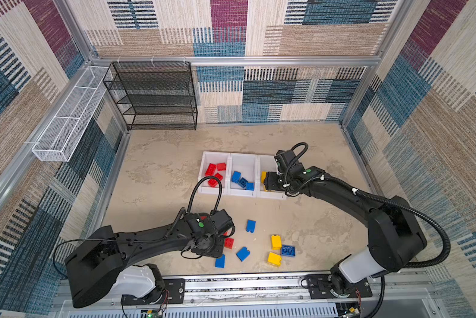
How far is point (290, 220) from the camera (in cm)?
89.6
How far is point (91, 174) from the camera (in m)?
0.961
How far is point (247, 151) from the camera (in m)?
1.110
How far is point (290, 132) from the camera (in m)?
1.190
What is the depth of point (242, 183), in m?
0.977
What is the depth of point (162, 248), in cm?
51.1
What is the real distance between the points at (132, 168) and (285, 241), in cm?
73.3
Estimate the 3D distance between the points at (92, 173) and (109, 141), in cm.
19.9
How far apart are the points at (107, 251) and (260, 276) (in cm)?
52.7
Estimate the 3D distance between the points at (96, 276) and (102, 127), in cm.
79.6
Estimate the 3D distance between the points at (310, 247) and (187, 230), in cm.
51.7
